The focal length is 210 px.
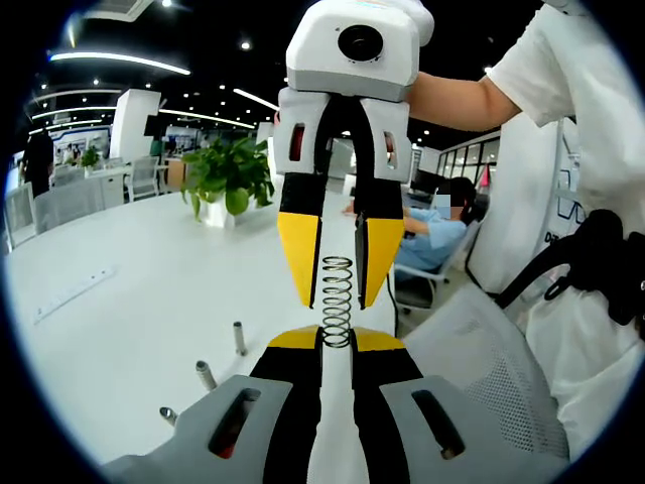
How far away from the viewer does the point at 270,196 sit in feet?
2.446

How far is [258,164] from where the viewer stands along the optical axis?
0.596m

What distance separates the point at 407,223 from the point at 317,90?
1.006 meters

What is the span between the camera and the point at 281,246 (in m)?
0.602

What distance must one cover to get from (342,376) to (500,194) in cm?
287.1

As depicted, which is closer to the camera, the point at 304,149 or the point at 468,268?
the point at 304,149

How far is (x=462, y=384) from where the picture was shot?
16.7cm

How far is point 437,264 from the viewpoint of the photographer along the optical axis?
3.461 feet

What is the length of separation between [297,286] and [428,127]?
21.425 ft

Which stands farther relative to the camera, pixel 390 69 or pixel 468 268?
pixel 468 268

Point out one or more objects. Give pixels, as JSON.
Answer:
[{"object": "smooth white worktop", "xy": [122, 334]}, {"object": "wire coil spring", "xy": [338, 285]}]

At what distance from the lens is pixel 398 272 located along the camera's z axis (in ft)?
3.580

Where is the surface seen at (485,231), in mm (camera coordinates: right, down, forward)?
(2126, -68, 2391)

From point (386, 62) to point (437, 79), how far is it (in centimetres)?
16.2

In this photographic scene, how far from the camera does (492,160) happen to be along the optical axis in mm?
3112

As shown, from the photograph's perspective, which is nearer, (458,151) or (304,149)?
(304,149)

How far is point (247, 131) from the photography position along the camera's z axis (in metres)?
5.645

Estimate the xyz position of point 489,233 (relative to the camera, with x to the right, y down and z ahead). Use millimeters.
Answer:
(2098, -39, 2268)
